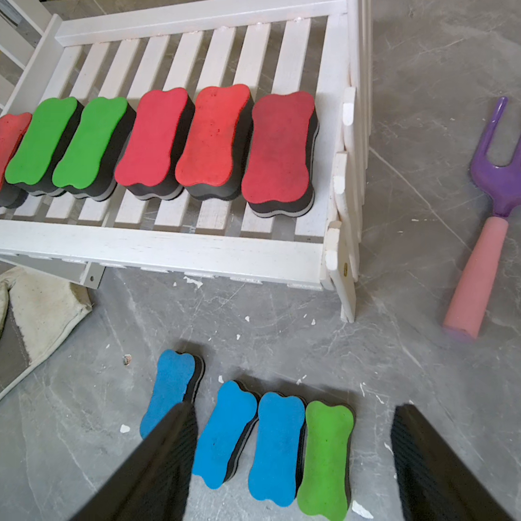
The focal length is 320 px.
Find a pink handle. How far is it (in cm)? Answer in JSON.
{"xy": [462, 322], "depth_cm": 24.9}
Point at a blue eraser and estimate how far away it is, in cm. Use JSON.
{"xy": [282, 413], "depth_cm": 26.0}
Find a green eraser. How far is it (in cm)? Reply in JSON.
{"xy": [320, 494], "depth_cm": 23.3}
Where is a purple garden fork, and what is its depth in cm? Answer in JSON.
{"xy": [513, 188], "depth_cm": 28.8}
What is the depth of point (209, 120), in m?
0.202
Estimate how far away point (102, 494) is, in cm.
6.2
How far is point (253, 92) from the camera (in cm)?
23.1
